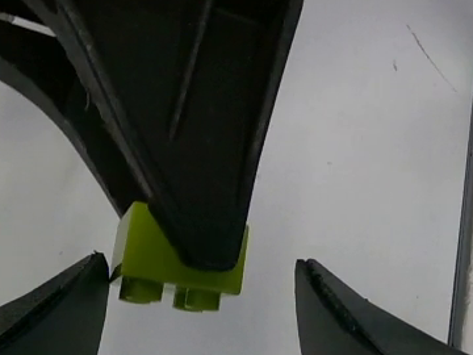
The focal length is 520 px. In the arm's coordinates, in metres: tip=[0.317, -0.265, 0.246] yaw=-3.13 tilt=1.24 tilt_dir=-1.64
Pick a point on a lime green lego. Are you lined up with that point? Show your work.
Lime green lego: at (147, 263)
Spot straight below the gripper: (199, 268)
Gap right in the picture ≈ -0.017 m
Gap up in the picture ≈ -0.004 m
Picture right, in the arm's axes = (cos(yaw), sin(yaw)) = (cos(-3.13), sin(-3.13)) = (-1.000, -0.012)
Picture up, in the arm's axes = (-sin(yaw), cos(yaw)) = (0.012, -1.000)
Move = gap right × picture right + gap up × picture up = -0.017 × (-1.000, -0.012) + (-0.004) × (0.012, -1.000) = (0.017, 0.004) m
Target = tip + move = (0.317, -0.265) + (0.017, 0.004) = (0.334, -0.261) m
Distance to move = √(0.017² + 0.004²) = 0.017 m
Lined up (within 0.02 m)? 0.017 < 0.02, so yes
